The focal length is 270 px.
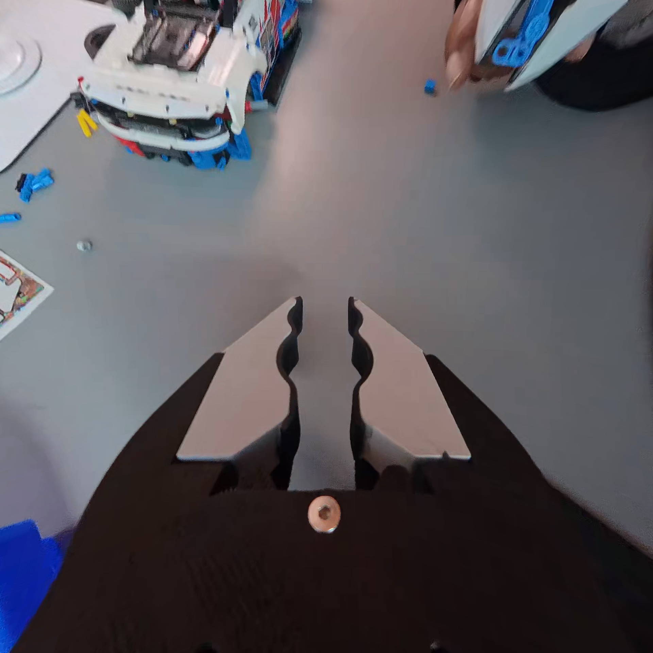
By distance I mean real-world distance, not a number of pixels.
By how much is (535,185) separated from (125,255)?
1.070 feet

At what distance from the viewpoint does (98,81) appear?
193mm

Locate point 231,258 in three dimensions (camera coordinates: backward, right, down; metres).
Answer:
(-0.205, -0.071, -0.051)

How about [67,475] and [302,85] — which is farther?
[302,85]

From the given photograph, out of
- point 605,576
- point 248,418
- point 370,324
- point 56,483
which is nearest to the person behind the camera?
point 248,418

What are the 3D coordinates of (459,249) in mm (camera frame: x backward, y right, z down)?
(-206, 100, -58)

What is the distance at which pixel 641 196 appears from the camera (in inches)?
8.53

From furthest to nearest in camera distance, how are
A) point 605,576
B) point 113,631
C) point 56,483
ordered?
point 56,483
point 605,576
point 113,631

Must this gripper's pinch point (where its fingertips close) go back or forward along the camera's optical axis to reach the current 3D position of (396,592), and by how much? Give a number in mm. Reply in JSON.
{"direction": "back", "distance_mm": 111}

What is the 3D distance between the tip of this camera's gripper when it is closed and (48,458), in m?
0.20

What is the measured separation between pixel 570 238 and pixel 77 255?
0.37 meters

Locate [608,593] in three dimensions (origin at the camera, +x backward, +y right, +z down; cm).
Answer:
(-13.0, 13.4, 12.7)

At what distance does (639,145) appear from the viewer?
0.23 metres

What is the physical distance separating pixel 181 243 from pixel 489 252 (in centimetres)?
23.3

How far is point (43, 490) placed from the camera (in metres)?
0.16

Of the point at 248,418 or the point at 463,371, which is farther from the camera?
the point at 463,371

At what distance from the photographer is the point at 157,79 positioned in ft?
0.63

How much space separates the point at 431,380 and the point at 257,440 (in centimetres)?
5.4

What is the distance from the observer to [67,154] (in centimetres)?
23.3

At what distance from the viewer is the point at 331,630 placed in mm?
38

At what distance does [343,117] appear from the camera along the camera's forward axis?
9.61 inches

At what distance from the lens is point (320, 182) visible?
22.4 cm

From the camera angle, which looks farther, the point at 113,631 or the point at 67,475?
the point at 67,475

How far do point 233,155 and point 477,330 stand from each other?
0.24m

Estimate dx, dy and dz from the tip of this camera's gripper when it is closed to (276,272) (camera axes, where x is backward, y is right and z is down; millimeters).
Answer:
(-49, -37, -25)

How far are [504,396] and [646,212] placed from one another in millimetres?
193

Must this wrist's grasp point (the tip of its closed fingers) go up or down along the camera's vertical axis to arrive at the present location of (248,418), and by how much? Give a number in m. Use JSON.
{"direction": "down", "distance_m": 0.039}
